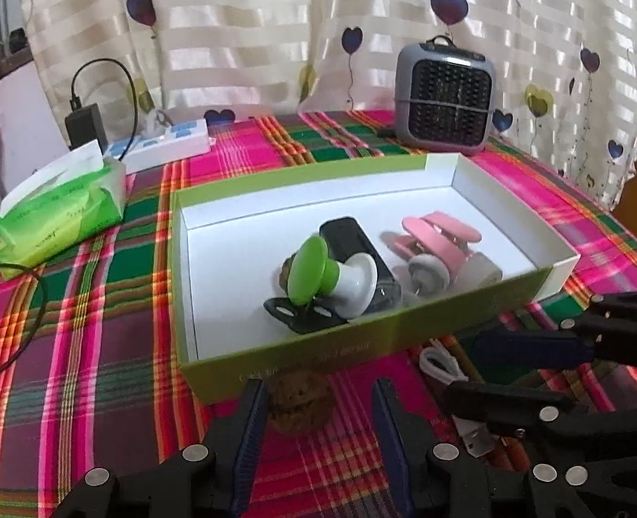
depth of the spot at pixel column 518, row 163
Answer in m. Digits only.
0.389
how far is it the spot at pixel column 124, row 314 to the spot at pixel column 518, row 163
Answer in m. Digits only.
0.472
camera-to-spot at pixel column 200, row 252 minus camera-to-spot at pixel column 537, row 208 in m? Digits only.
-0.070
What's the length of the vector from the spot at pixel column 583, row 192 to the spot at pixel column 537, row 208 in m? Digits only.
0.149
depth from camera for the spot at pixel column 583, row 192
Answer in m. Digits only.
0.346
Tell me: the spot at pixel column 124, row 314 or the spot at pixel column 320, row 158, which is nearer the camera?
spot at pixel column 124, row 314
